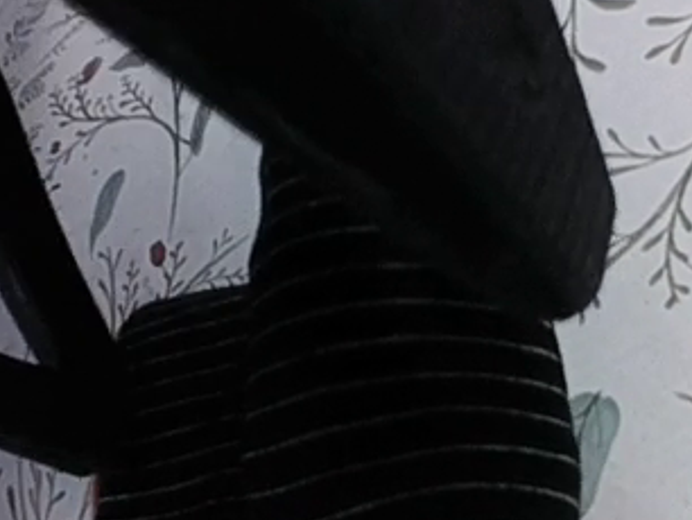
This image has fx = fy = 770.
Operator: Which is further off, point (584, 322) or point (57, 170)?
1) point (57, 170) 2) point (584, 322)
Robot: 1
Operator: In terms of distance from the camera, does point (184, 383) exceed point (582, 23)?
1) No 2) Yes
Robot: 1
Operator: How far is point (686, 439) from me, looking through this camera?
1) 1.0 inches 2) 4.2 inches 3) 2.0 inches
Robot: 2
Operator: Say how far point (582, 23) is from point (686, 439).
1) 2.2 inches 2) 3.6 inches 3) 1.4 inches 4) 5.8 inches
Robot: 2
Operator: Camera distance of point (252, 457)?
1) 2.4 inches 2) 3.9 inches 3) 6.2 inches 4) 9.8 inches
Robot: 2
Operator: What is the depth value of point (71, 139)?
1) 6.9 inches 2) 9.8 inches
Robot: 2
